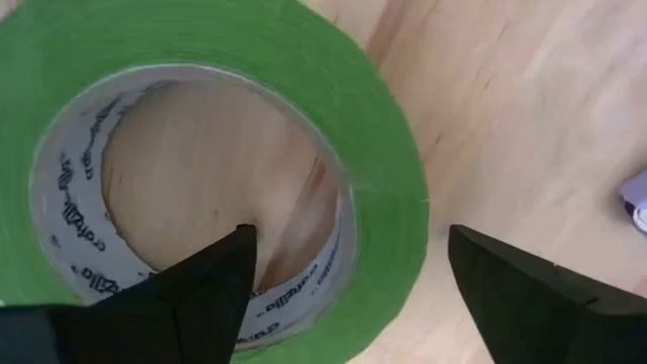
the green tape roll at <202, 70> sideways distance from gripper: Left 38 millimetres
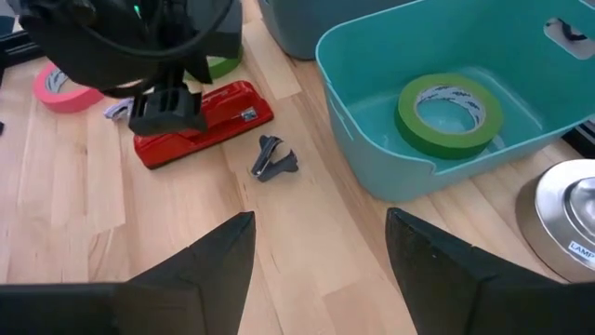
the grey staple remover at <271, 158> sideways distance from gripper: Left 40 millimetres
